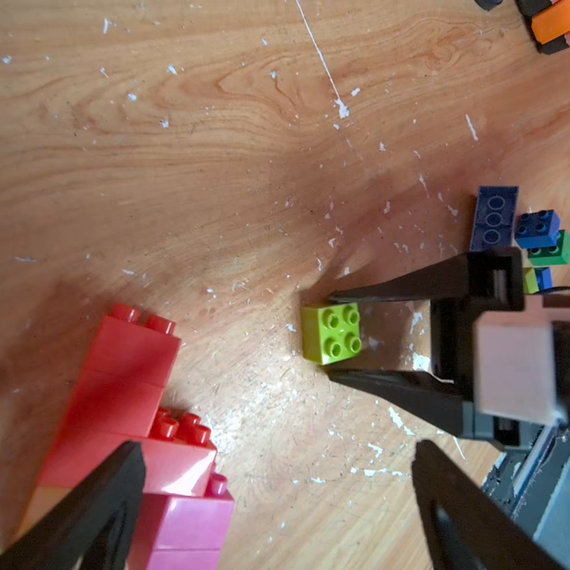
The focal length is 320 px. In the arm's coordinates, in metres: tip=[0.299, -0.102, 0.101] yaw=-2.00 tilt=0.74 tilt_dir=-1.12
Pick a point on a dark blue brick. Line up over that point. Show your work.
Dark blue brick: at (497, 198)
Going straight down, the gripper lands at: (194, 389)
Offset right in the image ≈ 0.272 m
Offset up in the image ≈ 0.132 m
Image right, in the arm's axes = (cos(yaw), sin(yaw)) = (cos(-2.00), sin(-2.00)) = (-0.416, -0.909)
Image up, in the arm's axes = (-sin(yaw), cos(yaw)) = (0.909, -0.416)
Move = offset right × image right + offset up × image up = 0.272 × (-0.416, -0.909) + 0.132 × (0.909, -0.416) = (0.007, -0.302) m
Goal = tip + move = (0.299, -0.102) + (0.007, -0.302) = (0.306, -0.404) m
Distance to move = √(0.007² + (-0.302)²) = 0.302 m
Already lined up (within 0.02 m)? 0.302 ≥ 0.02, so no
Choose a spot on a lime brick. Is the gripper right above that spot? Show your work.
Lime brick: at (333, 343)
Going straight down, the gripper lands at: (194, 389)
Offset right in the image ≈ 0.078 m
Offset up in the image ≈ 0.020 m
Image right, in the arm's axes = (cos(yaw), sin(yaw)) = (cos(-2.00), sin(-2.00)) = (-0.416, -0.909)
Image up, in the arm's axes = (-sin(yaw), cos(yaw)) = (0.909, -0.416)
Move = offset right × image right + offset up × image up = 0.078 × (-0.416, -0.909) + 0.020 × (0.909, -0.416) = (-0.014, -0.079) m
Goal = tip + move = (0.299, -0.102) + (-0.014, -0.079) = (0.285, -0.181) m
Distance to move = √((-0.014)² + (-0.079)²) = 0.080 m
Lined up (within 0.02 m)? 0.080 ≥ 0.02, so no
